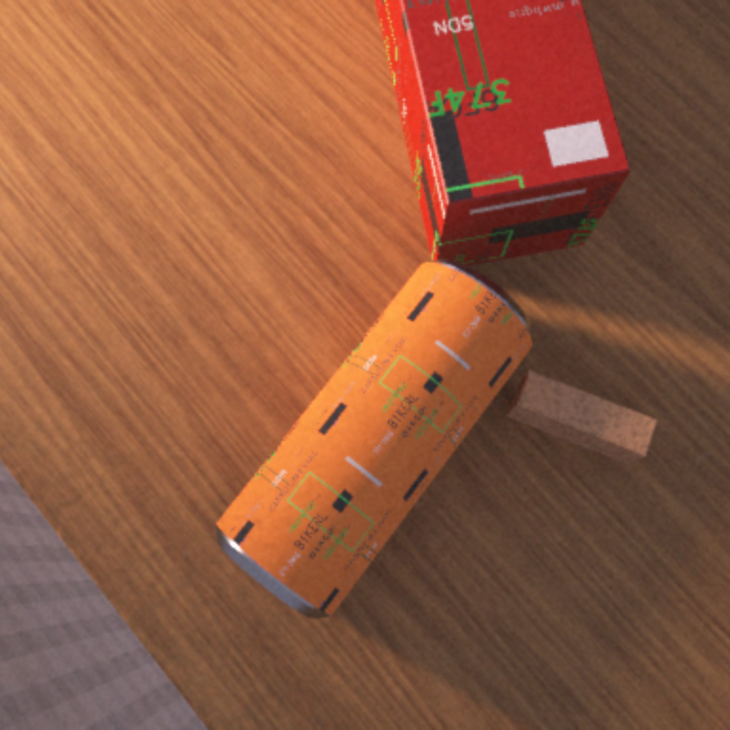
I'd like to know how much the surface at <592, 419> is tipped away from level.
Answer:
1°
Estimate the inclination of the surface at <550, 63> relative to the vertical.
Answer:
90°
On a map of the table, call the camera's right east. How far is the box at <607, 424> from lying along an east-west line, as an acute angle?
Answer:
23°
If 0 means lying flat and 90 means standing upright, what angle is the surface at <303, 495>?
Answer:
11°
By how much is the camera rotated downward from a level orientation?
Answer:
77°
